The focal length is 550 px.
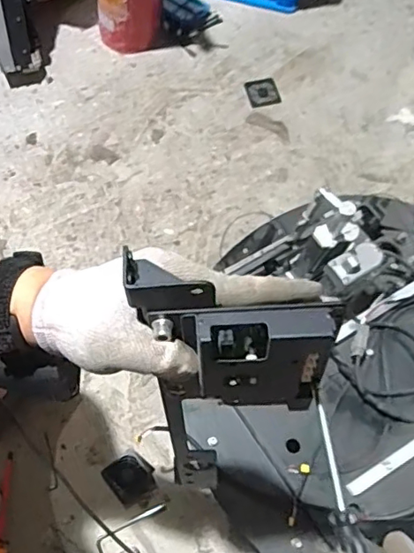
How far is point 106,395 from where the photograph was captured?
90.9cm

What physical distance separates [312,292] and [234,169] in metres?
0.880

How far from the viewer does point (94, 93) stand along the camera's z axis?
1.182 m

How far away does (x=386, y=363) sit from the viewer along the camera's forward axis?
0.834m

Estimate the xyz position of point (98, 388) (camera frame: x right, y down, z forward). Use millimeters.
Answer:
(-189, 194, 910)

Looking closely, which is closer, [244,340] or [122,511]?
[244,340]

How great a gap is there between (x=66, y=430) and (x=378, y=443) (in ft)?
1.555

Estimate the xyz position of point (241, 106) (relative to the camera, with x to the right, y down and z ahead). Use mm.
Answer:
(61, -350, 1214)

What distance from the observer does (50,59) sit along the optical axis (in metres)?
1.189

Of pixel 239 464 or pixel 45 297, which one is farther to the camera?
pixel 239 464

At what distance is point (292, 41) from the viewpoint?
4.317ft

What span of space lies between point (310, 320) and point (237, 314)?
36 millimetres

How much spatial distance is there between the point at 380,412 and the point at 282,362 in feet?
1.808

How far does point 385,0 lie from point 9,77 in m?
0.865

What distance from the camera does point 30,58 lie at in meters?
1.130

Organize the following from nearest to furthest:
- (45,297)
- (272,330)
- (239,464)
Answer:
(272,330) < (45,297) < (239,464)

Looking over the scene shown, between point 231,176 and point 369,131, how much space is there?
0.308m

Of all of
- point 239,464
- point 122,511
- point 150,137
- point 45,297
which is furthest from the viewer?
point 150,137

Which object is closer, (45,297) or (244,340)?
(244,340)

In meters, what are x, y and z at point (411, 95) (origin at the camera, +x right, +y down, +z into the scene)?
(0.413, -0.369, 1.276)

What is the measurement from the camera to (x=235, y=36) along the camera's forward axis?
1.296 meters

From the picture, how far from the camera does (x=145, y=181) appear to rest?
111.5 cm

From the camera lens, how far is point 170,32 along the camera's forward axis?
124.9cm
